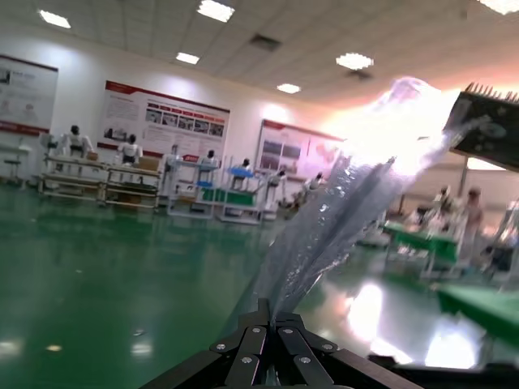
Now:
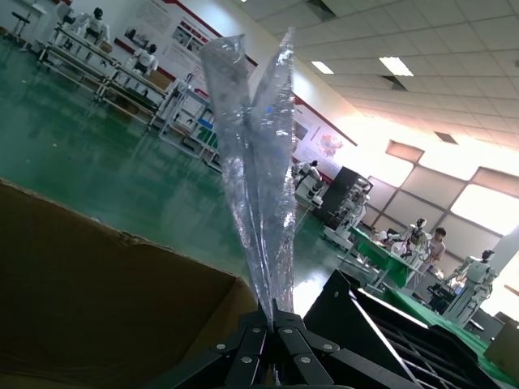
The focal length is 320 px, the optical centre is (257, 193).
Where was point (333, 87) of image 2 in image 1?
[307, 101]
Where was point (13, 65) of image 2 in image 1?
[19, 208]
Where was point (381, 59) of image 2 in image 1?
[338, 60]
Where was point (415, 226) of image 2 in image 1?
[441, 195]
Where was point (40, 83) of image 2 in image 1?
[47, 211]
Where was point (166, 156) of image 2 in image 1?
[181, 230]
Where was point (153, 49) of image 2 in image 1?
[133, 138]
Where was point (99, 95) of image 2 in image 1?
[101, 200]
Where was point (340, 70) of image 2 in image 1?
[306, 83]
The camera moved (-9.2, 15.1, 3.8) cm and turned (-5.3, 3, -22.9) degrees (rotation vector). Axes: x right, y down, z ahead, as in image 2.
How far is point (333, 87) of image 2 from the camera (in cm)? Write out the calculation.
Match in image 1: (307, 101)
Lens distortion: small
With the camera's turn undone = (307, 101) rotated by (5.3, -3, 22.9) degrees = (330, 94)
Disparity in y = 94 − 87 = 7 px, too small to triangulate
Depth ≈ 809.5 cm
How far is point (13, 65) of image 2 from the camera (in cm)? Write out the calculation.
Match in image 1: (19, 208)
Lens distortion: small
With the camera's turn undone = (19, 208) rotated by (5.3, -3, 22.9) degrees = (9, 77)
Disparity in y = 77 − 65 = 12 px
Pixels from centre = 77 − 193 = -116 px
Depth = (focal length × move down − pixels from centre × move ahead) / disparity = (320 × 15.1 − (-116) × 3.8) / 12 = (4832 − (-440.8)) / 12 = 5272.8 / 12 = 439.4 cm
